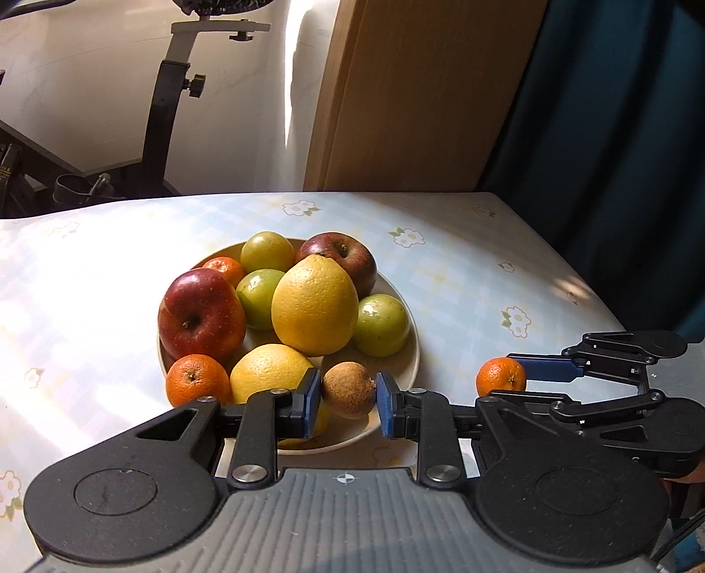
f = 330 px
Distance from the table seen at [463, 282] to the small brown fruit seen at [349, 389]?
around 0.252 m
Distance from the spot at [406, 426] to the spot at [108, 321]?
around 0.251 m
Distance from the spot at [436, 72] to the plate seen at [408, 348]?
around 0.380 m
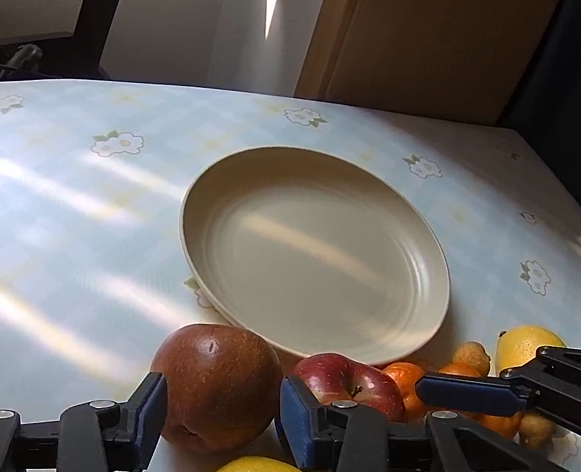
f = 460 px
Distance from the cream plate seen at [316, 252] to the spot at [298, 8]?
around 0.430 m
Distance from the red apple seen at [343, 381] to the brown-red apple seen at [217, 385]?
around 0.062 m
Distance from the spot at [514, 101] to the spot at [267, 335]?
around 0.583 m
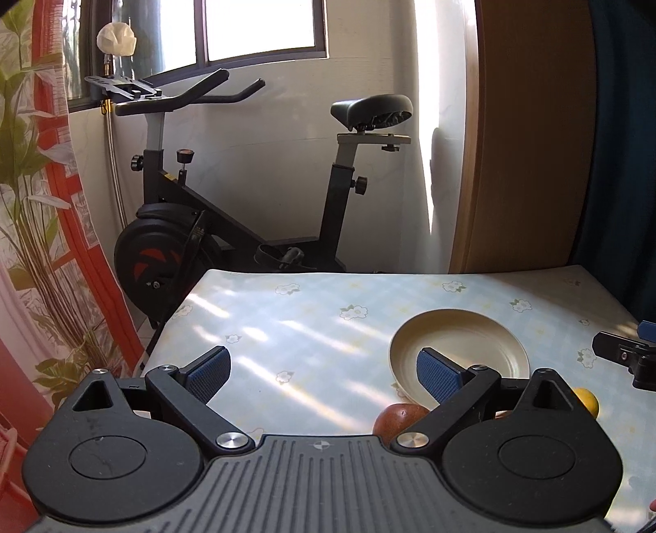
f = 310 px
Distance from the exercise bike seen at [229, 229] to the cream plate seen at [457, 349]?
around 0.728 m
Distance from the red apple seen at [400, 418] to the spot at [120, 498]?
around 0.260 m
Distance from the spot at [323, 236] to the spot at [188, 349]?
around 0.563 m
